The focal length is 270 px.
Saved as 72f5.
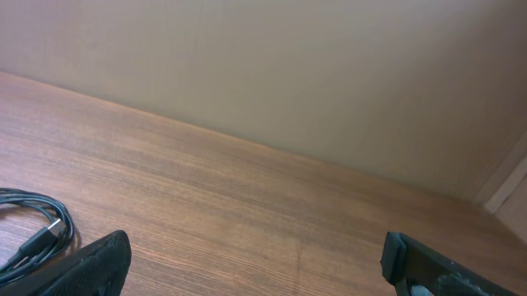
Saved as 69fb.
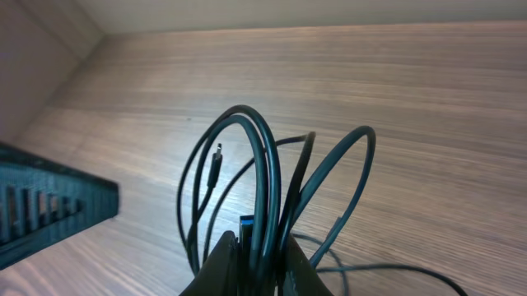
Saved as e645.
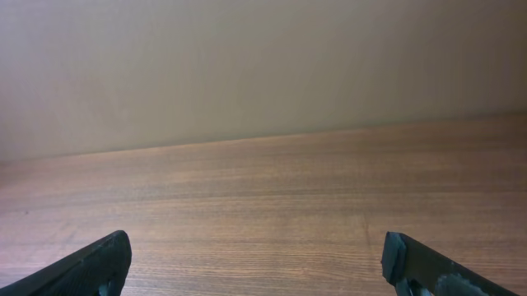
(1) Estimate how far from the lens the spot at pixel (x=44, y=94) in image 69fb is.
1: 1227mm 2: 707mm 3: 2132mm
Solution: 2
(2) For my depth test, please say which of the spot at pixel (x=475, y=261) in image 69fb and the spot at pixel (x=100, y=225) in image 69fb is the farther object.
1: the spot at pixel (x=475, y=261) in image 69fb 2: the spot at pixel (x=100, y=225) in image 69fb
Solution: 2
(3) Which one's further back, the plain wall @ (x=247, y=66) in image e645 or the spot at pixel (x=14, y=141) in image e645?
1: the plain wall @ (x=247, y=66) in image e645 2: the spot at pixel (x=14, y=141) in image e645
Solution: 2
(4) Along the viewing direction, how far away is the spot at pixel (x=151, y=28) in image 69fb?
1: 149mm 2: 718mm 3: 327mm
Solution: 2
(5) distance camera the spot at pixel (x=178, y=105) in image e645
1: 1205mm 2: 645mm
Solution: 2
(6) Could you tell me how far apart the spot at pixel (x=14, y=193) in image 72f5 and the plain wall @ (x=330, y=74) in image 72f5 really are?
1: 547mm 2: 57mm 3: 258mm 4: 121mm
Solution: 1
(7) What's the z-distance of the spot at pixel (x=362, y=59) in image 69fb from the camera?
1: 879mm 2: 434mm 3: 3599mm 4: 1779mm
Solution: 2
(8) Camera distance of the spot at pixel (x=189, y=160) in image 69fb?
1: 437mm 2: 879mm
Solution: 1
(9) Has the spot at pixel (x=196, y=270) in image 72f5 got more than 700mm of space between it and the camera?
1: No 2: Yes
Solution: 1
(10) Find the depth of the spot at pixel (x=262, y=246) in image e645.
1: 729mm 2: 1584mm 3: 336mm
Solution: 3
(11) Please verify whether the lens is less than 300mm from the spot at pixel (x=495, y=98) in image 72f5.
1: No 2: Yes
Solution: 1
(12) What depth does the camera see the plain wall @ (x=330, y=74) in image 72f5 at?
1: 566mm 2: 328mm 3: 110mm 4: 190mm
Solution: 1
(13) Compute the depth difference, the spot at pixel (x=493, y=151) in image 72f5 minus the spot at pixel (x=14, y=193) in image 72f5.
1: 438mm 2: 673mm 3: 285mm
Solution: 3
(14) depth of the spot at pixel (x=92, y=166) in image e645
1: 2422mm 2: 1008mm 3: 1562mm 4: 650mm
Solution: 4
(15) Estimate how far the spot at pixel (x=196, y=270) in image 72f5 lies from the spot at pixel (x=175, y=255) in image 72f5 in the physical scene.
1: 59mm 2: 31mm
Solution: 2
